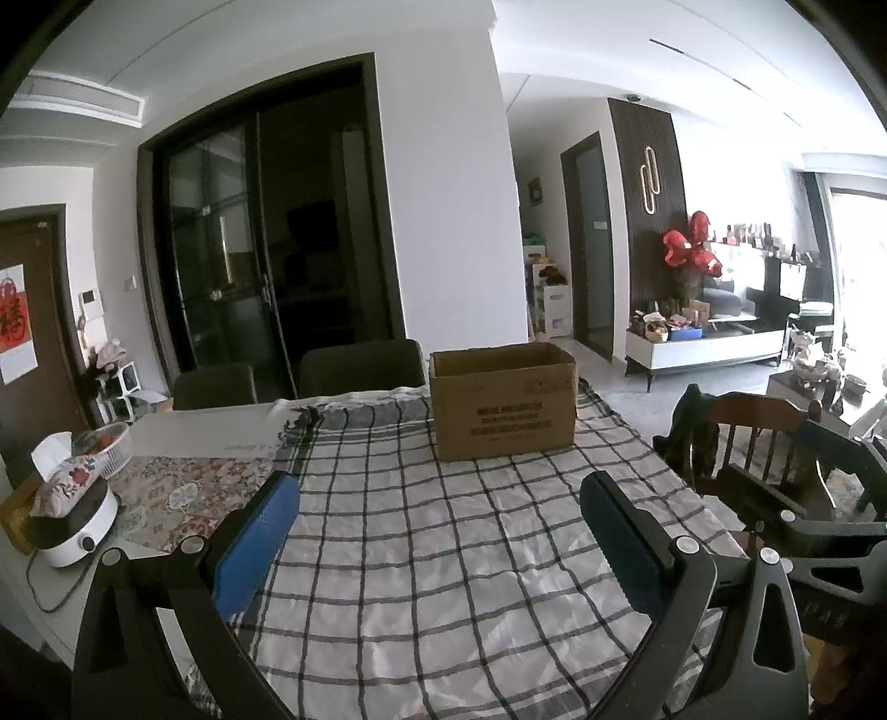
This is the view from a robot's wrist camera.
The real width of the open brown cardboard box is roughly 0.228 m.
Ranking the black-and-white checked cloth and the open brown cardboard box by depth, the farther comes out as the open brown cardboard box.
